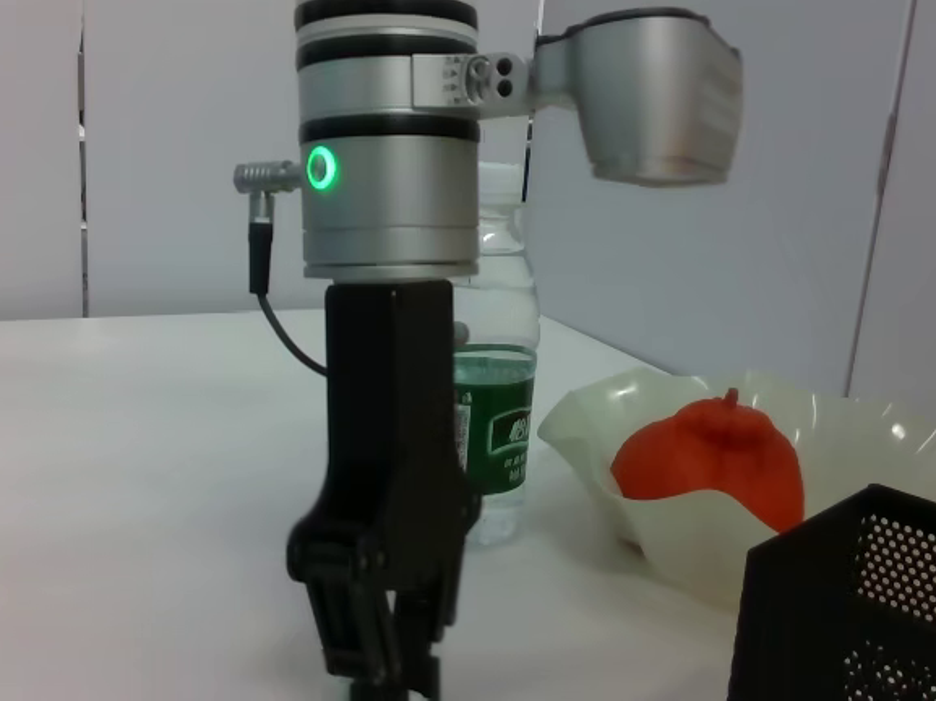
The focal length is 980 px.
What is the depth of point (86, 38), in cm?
79.0
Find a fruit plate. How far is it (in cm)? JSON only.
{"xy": [821, 408], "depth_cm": 54.8}
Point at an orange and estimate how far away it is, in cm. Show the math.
Position in the image: (716, 456)
Opposite edges: (634, 434), (800, 470)
Size in the image = √((800 - 634)² + (470 - 434)²) = 170 px
Actual size ≈ 7.7 cm
Distance = focal length × actual size / size in the image = 980 × 7.7 / 170 = 44.4 cm
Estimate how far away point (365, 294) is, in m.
0.27
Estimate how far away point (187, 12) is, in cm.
81.2
